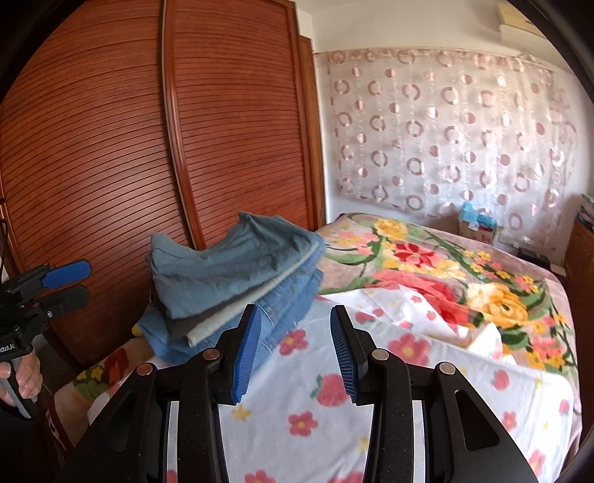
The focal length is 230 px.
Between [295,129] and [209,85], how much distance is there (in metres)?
0.521

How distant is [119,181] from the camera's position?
1.874 feet

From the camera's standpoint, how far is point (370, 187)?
188.3 cm

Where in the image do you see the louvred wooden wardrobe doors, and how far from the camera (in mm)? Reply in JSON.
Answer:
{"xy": [111, 149], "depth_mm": 511}

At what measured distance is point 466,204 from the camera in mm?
1366

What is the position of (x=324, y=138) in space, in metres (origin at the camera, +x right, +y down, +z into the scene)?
(0.243, -1.049, 1.931)

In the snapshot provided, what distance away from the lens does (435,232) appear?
3.724 feet

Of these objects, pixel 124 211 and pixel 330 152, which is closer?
pixel 124 211

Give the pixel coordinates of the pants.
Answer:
[238,275]

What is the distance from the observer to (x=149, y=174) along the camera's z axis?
2.128ft

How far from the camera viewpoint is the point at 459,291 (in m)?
0.716

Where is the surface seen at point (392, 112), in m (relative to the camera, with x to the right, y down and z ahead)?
(0.721, -1.077, 1.425)

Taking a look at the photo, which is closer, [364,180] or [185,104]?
[185,104]

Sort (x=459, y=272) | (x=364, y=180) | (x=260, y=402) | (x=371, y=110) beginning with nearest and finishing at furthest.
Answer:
(x=260, y=402) → (x=459, y=272) → (x=371, y=110) → (x=364, y=180)

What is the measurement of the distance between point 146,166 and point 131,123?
0.170m

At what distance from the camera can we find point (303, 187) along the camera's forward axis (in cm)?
123.5

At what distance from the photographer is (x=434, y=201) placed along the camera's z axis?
5.084ft

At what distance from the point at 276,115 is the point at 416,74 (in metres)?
1.168

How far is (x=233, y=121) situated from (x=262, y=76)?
28.0 centimetres
